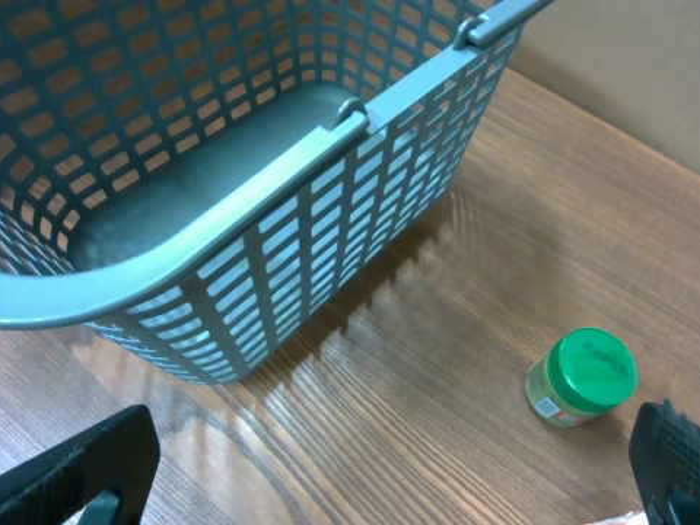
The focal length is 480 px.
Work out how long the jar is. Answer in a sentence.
The true length of the jar, not its pixel size, is 9.8 cm.
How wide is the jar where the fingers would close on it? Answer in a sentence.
To fit around the jar, the fingers should spread 6.3 cm.
